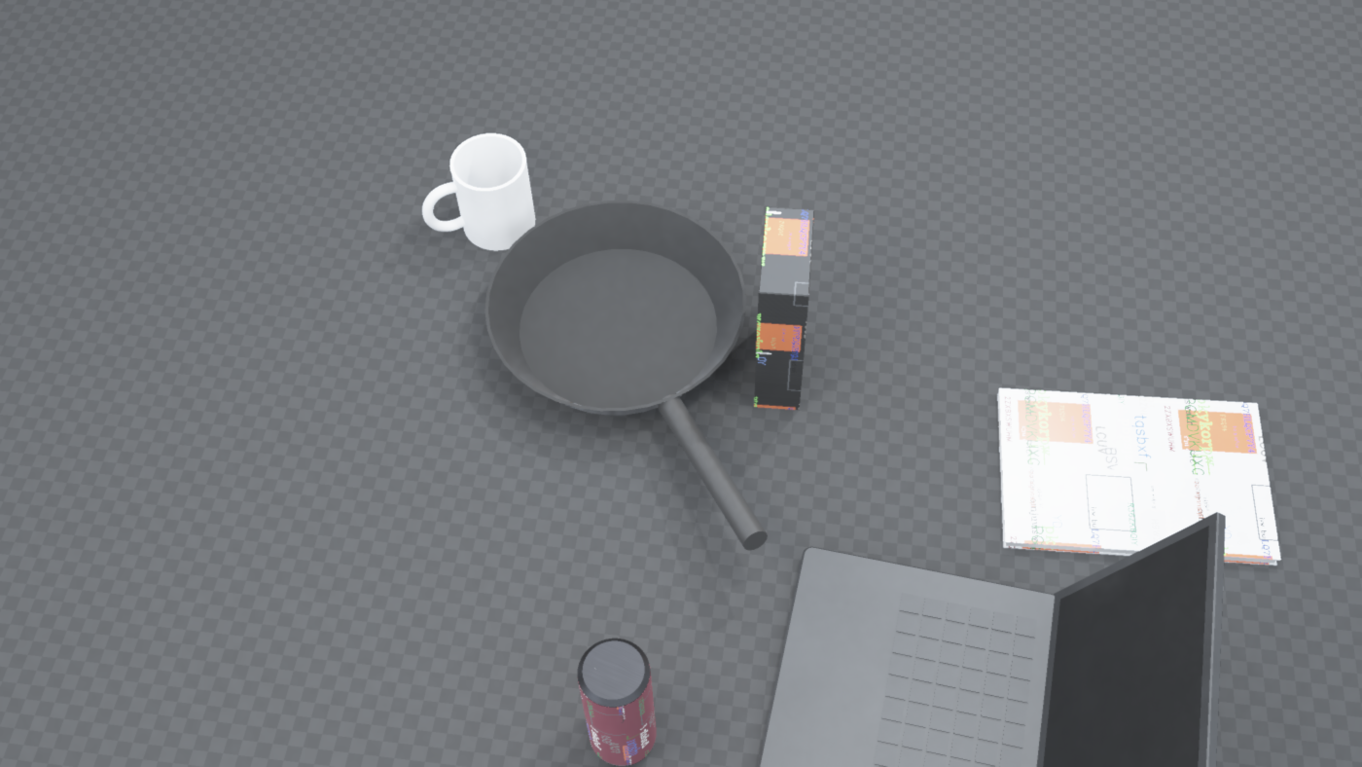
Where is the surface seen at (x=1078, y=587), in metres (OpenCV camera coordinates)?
(0.321, 0.165, 1.211)

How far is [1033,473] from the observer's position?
1.304m

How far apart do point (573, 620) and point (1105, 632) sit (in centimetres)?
42.7

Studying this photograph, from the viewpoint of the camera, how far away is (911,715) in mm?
1183

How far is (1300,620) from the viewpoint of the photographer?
1235 millimetres

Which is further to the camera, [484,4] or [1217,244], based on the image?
[484,4]

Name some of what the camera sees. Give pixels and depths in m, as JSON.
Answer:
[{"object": "book", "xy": [1131, 473], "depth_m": 1.302}, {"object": "mug", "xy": [487, 207], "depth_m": 1.412}]

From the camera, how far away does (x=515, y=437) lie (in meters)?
1.348

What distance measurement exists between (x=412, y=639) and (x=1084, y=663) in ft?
1.774

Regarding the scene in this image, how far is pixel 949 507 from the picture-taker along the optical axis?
4.263 ft

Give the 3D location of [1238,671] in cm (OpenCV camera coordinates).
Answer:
(45.2, 23.3, 121.2)

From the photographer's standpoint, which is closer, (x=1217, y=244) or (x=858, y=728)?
(x=858, y=728)

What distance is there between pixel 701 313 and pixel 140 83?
0.676 metres

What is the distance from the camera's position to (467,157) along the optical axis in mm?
1439

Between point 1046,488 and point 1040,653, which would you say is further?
point 1046,488

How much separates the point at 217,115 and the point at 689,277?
54.4 centimetres

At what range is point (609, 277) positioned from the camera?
4.723ft

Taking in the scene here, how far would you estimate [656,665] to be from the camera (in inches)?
48.22
